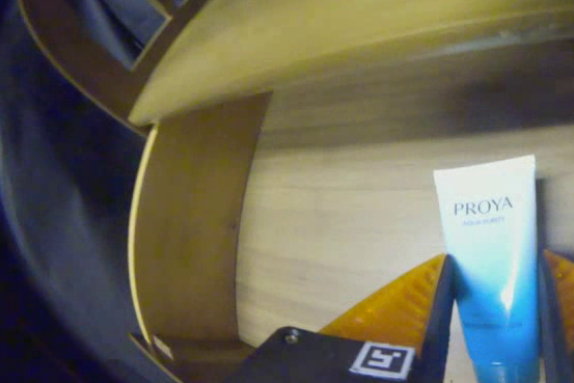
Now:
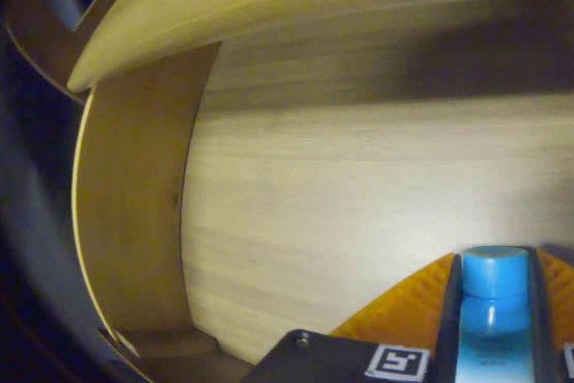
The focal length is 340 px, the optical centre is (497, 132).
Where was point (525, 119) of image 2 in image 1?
[553, 147]
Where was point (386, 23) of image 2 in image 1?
[425, 67]
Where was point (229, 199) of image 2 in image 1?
[283, 226]
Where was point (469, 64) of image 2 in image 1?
[501, 101]
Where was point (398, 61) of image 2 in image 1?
[437, 102]
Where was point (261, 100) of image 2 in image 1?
[313, 138]
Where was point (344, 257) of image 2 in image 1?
[390, 276]
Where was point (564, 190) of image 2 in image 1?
out of view
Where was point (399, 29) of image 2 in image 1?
[436, 73]
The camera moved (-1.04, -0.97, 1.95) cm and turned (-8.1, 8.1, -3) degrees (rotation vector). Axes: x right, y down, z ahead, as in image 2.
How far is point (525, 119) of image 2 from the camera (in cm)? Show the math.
In image 1: (553, 147)
Lens distortion: small
Corrected for the turn = (553, 147) rotated by (8.1, -8.1, 3) degrees = (505, 101)
Disparity in x = 505 - 525 = -20 px
Pixels from centre = 505 - 497 = 8 px
Depth = (focal length * move right - pixels from centre * move ahead) / disparity = (340 * (-1.04) - 8 * 1.95) / (-20) = (-353.6 - 15.6) / (-20) = -369.2 / (-20) = 18.5 cm
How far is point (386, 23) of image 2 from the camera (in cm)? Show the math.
In image 1: (425, 67)
Lens distortion: too large to triangulate
Depth ~ 21.2 cm
